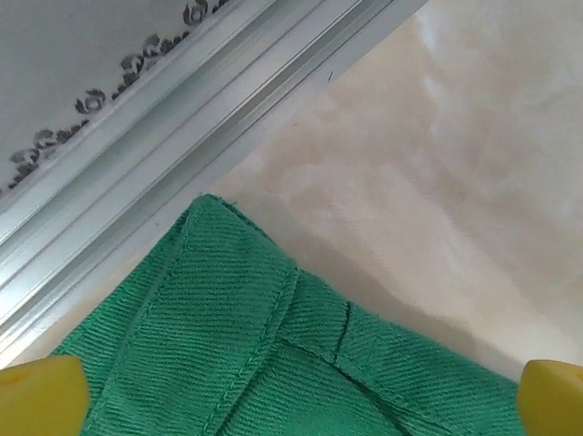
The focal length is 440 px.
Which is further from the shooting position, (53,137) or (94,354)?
(53,137)

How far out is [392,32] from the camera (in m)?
0.14

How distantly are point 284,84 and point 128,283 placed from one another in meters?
0.09

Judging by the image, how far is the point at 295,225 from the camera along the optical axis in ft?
0.45

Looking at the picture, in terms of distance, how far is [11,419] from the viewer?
0.236 feet

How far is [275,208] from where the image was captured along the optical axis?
0.14 m

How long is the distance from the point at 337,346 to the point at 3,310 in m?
0.12

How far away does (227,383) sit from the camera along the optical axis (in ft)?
0.39

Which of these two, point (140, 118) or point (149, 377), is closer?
point (149, 377)

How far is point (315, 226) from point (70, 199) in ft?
0.36

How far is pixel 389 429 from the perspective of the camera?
120 mm

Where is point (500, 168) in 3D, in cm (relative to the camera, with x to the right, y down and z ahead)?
(6.6, -1.6, 13.7)

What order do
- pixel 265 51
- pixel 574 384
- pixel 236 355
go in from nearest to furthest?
pixel 574 384 < pixel 236 355 < pixel 265 51

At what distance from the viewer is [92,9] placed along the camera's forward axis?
0.495 ft

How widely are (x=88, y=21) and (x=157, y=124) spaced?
0.05 meters

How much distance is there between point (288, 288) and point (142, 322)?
4.4 cm

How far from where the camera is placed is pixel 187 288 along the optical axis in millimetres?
127

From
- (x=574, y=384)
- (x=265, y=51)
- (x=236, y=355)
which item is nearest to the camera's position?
(x=574, y=384)

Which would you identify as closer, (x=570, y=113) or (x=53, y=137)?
(x=570, y=113)

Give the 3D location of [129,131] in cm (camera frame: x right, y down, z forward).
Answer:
(-7.1, -3.8, 19.1)

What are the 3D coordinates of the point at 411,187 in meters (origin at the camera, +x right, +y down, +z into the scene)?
(0.038, -0.010, 0.138)

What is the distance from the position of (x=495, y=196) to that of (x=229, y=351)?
0.09 meters

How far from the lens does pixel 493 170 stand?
5.39 inches
